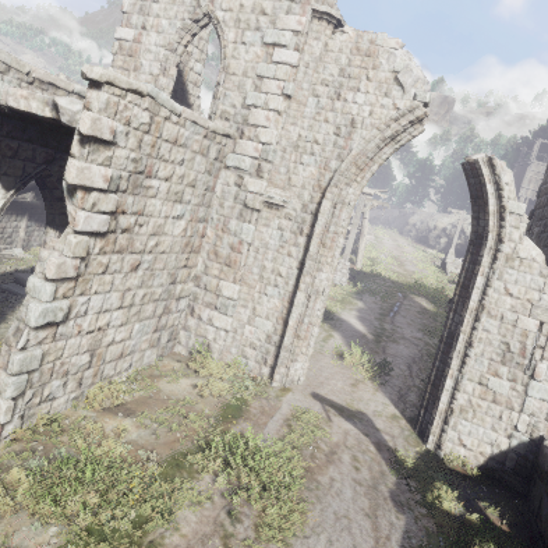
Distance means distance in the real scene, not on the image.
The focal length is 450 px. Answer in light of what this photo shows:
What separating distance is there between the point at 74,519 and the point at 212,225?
7.26 m

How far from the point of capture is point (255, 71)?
11324mm

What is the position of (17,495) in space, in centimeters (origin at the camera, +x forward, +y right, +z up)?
(693, -382, -325)

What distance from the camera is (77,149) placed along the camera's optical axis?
747 cm

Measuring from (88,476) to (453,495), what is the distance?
6.87m

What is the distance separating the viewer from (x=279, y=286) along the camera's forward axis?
11.9 meters

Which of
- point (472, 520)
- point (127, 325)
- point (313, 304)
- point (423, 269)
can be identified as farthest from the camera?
point (423, 269)

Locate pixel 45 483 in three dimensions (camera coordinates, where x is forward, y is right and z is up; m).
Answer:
(7.24, -3.57, -3.21)

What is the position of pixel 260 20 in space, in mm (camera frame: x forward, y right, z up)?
(11204, -379, 6759)

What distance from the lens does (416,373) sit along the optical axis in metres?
14.6

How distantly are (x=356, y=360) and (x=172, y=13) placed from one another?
11.7 m

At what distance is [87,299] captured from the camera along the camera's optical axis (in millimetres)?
8652

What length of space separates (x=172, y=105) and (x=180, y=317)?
5730 mm

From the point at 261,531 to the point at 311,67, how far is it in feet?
33.1

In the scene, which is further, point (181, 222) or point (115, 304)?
point (181, 222)

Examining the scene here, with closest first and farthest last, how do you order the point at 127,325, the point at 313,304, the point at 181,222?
the point at 127,325 < the point at 181,222 < the point at 313,304

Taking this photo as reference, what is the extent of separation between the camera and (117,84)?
748 cm

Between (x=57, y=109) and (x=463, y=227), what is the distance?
4394 centimetres

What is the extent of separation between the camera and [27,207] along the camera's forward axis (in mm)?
20270

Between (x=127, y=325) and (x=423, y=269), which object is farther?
(x=423, y=269)

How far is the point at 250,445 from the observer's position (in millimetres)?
8529

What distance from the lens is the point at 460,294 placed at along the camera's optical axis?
35.0ft

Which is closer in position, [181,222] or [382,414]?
[181,222]
